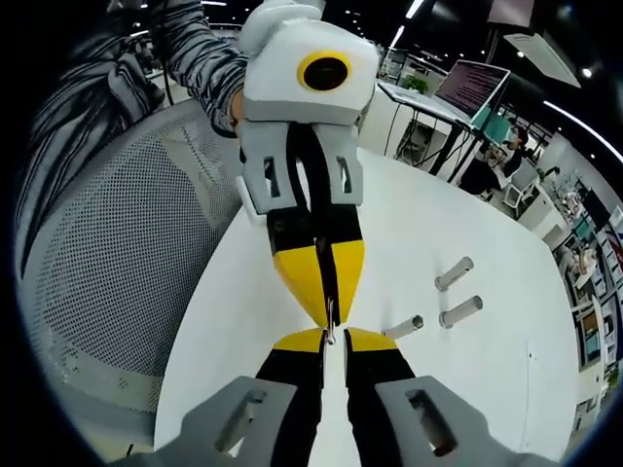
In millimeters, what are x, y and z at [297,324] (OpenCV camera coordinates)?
(-27, 90, 200)

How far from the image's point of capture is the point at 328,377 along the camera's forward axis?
170 mm

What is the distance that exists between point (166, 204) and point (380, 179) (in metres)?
0.379

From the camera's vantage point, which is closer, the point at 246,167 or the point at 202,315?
the point at 246,167

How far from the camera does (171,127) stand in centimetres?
16.2

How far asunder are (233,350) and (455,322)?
0.263 meters

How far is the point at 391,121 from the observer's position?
1.619m

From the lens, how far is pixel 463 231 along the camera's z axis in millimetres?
371

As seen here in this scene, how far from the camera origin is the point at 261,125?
0.358ft

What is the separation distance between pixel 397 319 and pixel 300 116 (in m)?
0.232

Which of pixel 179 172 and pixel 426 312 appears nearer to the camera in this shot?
pixel 179 172

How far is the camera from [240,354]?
16.7 centimetres

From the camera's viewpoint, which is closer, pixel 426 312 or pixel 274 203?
pixel 274 203

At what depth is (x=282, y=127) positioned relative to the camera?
11.4 cm

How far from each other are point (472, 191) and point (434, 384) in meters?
2.409

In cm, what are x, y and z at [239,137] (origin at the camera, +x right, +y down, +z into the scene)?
(-5.1, -6.2, 10.9)

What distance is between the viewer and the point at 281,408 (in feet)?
0.142

